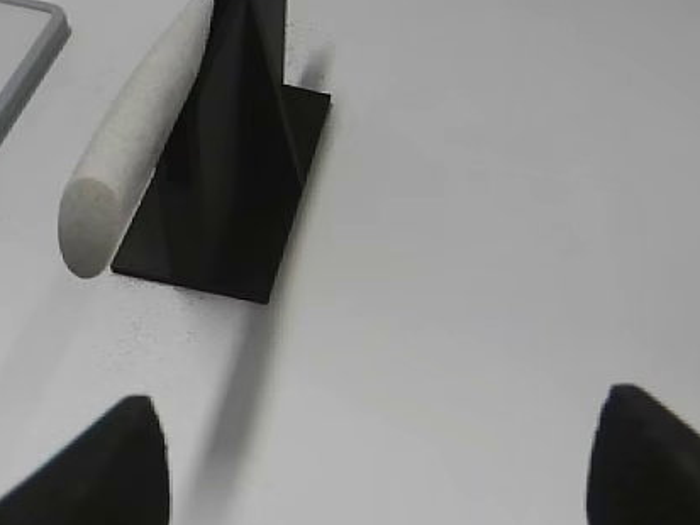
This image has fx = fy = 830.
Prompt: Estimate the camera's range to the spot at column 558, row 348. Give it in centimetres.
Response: 42 centimetres

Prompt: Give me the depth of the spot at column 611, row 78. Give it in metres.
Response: 0.56 metres

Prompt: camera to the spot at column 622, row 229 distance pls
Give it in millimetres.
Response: 475 millimetres

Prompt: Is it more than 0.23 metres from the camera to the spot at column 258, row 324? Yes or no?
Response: yes

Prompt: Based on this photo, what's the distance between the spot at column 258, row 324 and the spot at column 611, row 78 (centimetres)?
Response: 31 centimetres

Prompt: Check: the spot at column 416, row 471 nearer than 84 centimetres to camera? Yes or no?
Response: yes

